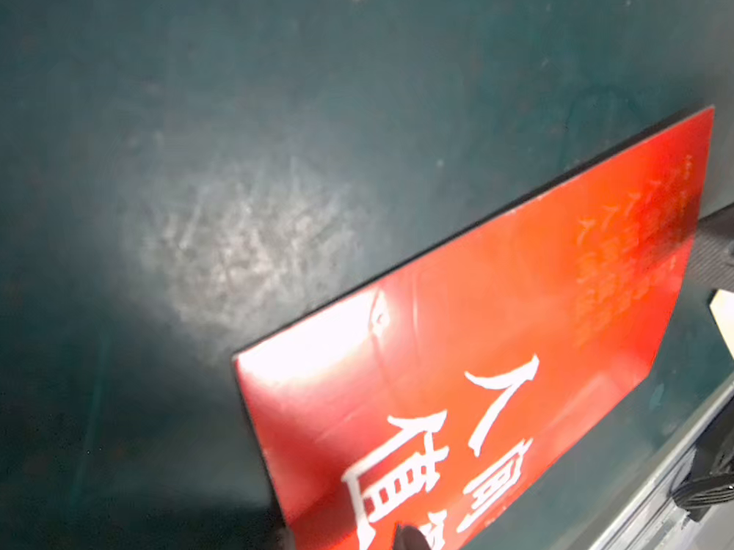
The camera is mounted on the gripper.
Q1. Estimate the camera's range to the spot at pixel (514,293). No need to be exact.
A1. 5 inches

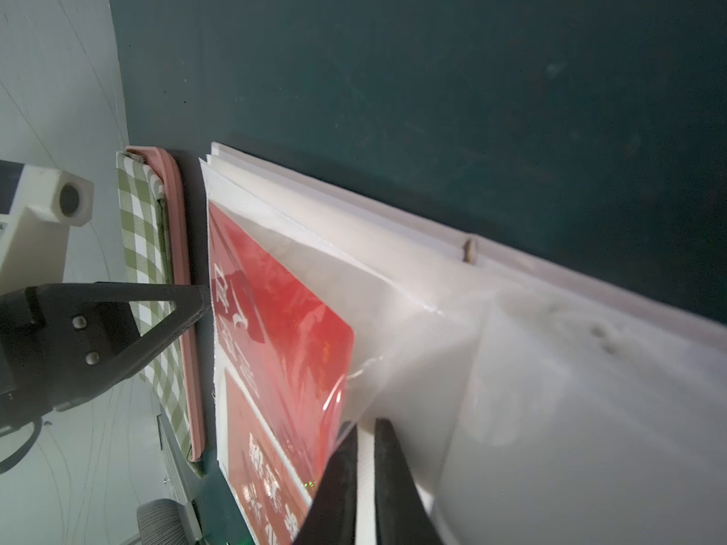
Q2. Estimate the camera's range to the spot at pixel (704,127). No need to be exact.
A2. 2 inches

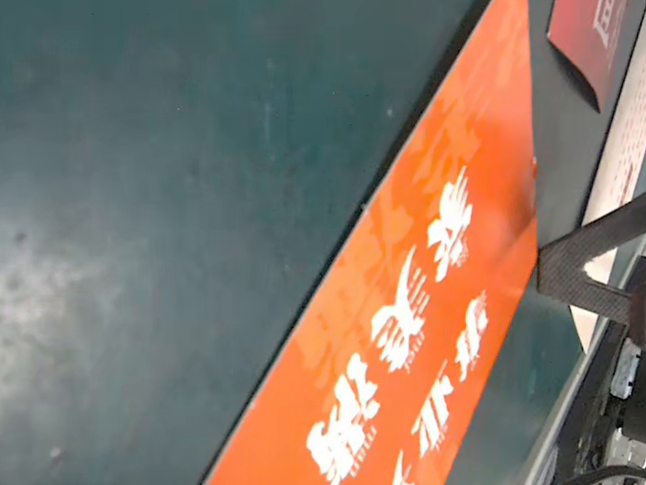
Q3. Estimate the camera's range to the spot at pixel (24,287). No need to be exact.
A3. 2 inches

